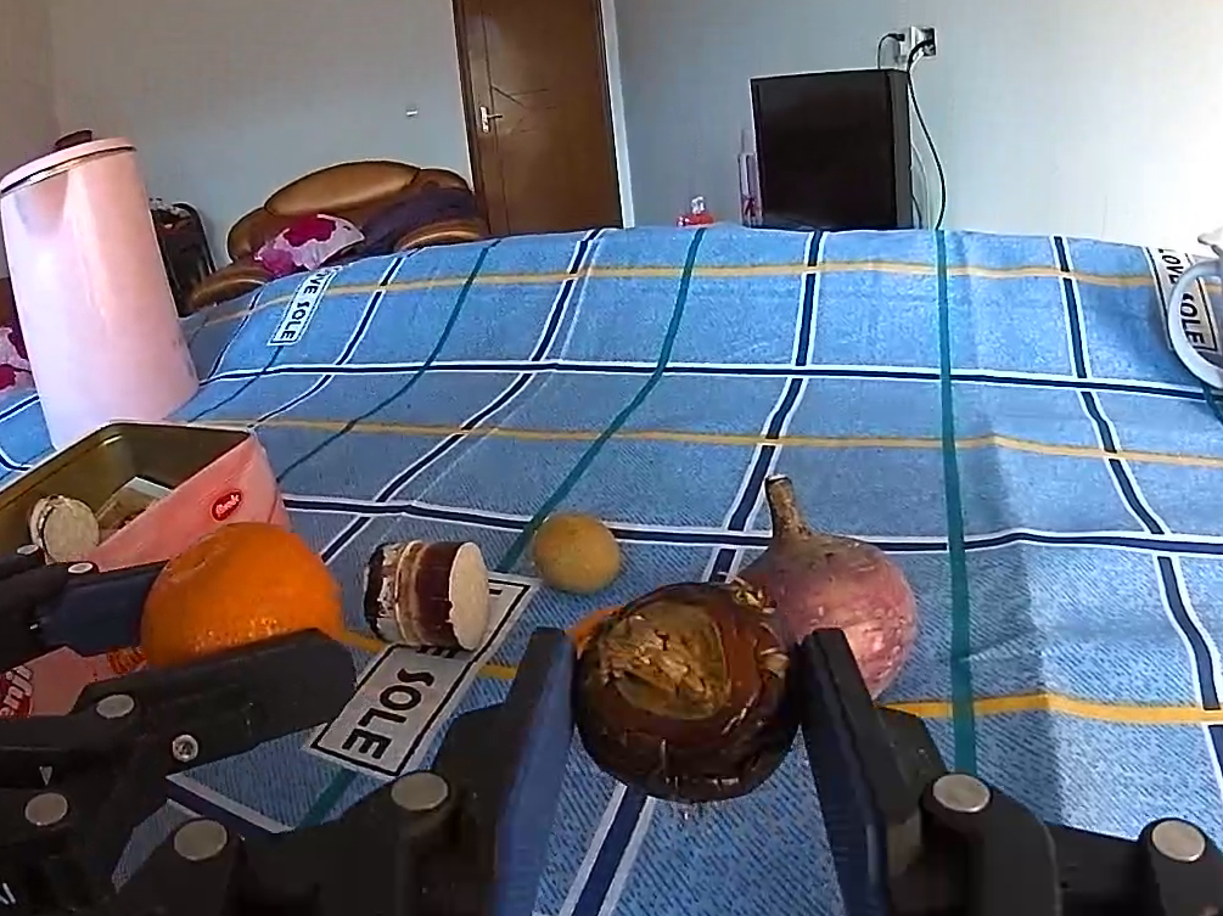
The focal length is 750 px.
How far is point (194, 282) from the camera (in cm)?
335.7
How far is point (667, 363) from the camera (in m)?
0.417
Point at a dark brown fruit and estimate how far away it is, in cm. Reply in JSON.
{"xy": [683, 708], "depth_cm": 10.5}
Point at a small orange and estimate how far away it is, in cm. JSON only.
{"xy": [243, 582], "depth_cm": 12.3}
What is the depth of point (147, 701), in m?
0.093
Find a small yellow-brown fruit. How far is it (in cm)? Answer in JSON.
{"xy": [574, 554], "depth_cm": 23.8}
